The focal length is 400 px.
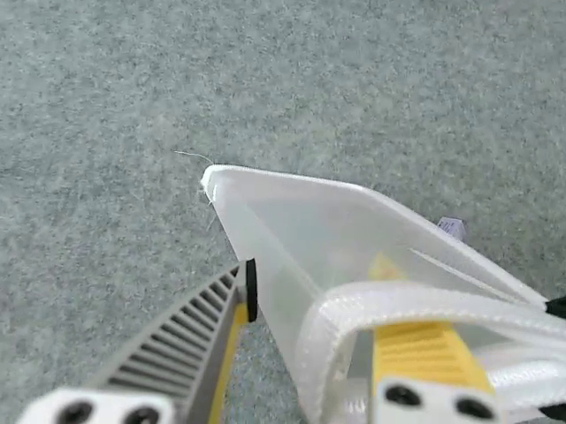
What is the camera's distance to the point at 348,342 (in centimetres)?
9.3

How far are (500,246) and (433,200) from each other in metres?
0.06

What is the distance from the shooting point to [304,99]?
31.5cm

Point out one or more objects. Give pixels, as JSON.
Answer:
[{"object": "pouch", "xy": [292, 230]}]

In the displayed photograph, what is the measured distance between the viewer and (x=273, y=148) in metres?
0.30

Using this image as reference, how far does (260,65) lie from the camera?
1.035 ft

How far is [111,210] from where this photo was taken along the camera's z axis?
0.845ft

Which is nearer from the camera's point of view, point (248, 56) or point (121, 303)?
point (121, 303)

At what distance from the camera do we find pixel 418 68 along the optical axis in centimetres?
34.9

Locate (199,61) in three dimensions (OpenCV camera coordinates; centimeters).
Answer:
(-5.6, -11.0, 30.5)

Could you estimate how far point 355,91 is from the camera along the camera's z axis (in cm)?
32.7

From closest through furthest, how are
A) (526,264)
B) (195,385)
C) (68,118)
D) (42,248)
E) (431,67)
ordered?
(195,385) < (42,248) < (68,118) < (526,264) < (431,67)

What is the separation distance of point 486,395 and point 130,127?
10.27 inches

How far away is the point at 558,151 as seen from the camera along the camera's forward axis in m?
0.35

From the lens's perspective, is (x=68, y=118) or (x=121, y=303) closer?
(x=121, y=303)

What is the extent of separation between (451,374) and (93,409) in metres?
0.07

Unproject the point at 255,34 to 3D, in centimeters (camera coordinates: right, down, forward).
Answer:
(-1.5, -13.8, 32.3)
